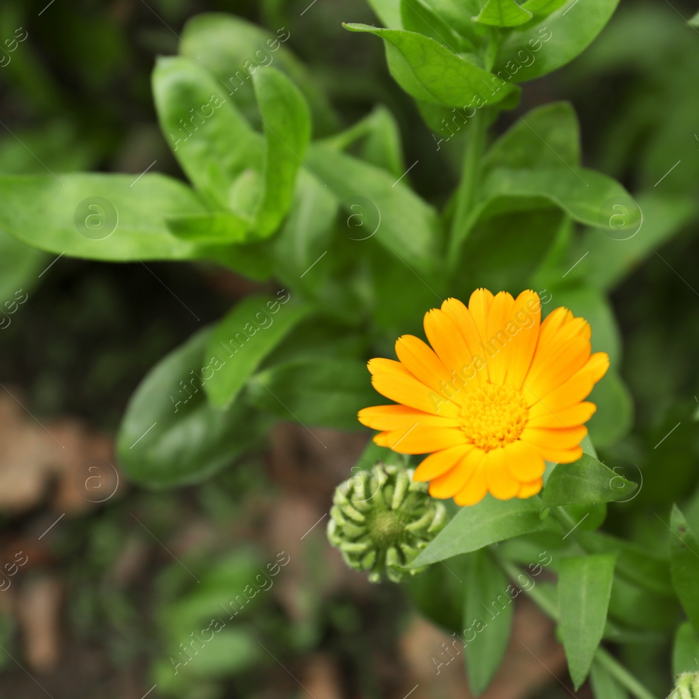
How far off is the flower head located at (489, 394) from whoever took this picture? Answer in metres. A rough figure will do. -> Approximately 0.22m.
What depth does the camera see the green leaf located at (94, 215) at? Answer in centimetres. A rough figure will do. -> Approximately 26cm.
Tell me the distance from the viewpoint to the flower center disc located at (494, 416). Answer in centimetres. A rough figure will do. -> Approximately 22cm.
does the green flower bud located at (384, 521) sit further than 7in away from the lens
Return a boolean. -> True
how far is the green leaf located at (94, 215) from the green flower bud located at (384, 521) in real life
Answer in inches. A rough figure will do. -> Approximately 4in.
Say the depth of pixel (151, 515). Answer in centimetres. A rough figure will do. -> Approximately 36cm.
